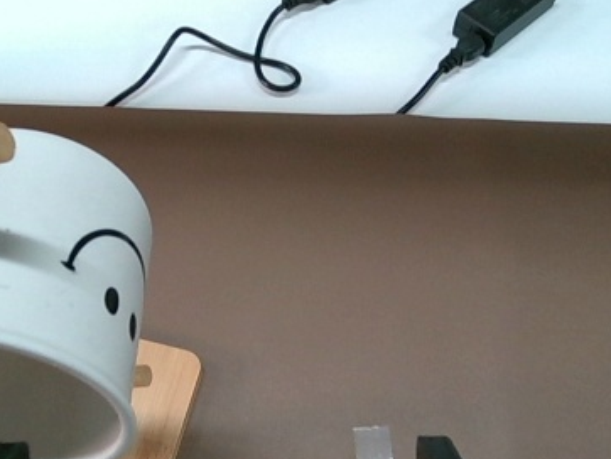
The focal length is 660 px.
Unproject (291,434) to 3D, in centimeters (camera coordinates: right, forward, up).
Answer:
(-1.0, 44.3, -13.7)

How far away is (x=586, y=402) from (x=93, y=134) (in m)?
0.44

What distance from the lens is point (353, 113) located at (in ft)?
1.95

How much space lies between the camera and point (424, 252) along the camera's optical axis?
51.5cm

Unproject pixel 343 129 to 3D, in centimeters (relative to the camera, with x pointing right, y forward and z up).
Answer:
(3.3, 57.4, 8.8)

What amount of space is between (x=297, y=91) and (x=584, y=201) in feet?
0.86

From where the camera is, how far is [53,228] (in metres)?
0.19

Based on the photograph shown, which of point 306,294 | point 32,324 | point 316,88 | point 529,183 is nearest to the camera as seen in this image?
point 32,324

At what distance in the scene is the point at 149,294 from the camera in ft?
1.61

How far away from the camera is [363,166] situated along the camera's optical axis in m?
0.56

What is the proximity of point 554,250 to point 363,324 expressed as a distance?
0.538 ft

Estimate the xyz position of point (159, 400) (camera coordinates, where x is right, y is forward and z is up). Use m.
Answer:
(-0.099, 0.439, -0.115)

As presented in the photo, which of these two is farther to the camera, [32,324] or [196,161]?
[196,161]

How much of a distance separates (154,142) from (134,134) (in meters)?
0.02

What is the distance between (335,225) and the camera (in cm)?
52.5

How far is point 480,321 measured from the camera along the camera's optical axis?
48.8cm

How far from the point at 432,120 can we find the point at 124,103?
0.919ft

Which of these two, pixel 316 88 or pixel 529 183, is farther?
pixel 316 88

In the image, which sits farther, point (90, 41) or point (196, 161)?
point (90, 41)

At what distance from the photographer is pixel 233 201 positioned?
0.53 metres

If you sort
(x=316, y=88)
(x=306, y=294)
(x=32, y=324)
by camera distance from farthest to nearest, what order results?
(x=316, y=88)
(x=306, y=294)
(x=32, y=324)

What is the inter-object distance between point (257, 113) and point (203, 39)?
0.365 feet

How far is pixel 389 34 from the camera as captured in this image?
643mm
